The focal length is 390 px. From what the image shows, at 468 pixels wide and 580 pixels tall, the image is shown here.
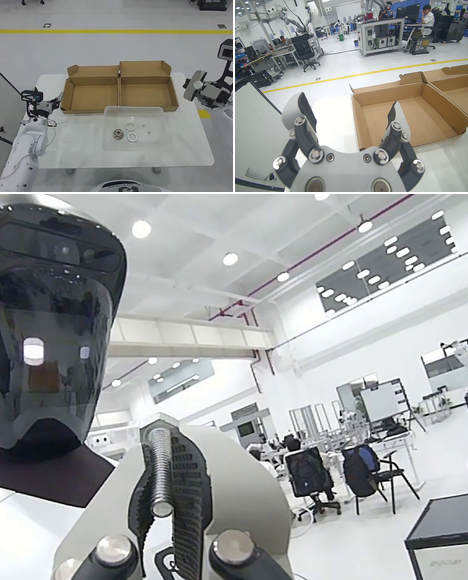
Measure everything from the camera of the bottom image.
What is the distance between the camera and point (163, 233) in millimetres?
5038

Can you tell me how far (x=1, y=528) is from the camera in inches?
10.78

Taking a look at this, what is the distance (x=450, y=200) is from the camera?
6.092 metres

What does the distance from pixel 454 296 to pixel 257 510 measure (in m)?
6.659

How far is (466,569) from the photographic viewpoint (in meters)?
0.798

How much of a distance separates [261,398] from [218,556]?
22.727ft

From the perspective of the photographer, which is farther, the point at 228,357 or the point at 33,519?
the point at 228,357

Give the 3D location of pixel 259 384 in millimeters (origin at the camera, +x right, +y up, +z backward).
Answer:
(356, 3, -7106)

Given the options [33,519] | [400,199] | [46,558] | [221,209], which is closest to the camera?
[46,558]

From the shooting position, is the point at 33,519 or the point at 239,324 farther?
the point at 239,324

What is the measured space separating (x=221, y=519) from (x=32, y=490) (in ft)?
0.957

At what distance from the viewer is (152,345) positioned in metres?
5.894

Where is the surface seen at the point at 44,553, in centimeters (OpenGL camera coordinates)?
(-14.3, -12.3, -26.2)

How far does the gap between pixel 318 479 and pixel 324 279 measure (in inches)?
153.22

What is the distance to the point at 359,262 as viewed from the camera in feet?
22.177

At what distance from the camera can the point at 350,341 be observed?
661.5 cm

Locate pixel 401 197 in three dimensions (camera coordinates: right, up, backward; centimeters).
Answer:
(234.8, 267.5, -616.9)

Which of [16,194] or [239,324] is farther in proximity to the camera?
[239,324]

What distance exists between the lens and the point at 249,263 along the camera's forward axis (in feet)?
20.872

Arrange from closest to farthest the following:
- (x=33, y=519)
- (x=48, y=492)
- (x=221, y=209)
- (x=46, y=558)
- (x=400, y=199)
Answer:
(x=46, y=558)
(x=33, y=519)
(x=48, y=492)
(x=221, y=209)
(x=400, y=199)

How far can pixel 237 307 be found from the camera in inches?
287.96

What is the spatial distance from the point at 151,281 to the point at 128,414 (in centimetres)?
199.0

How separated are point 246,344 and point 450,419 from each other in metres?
3.412
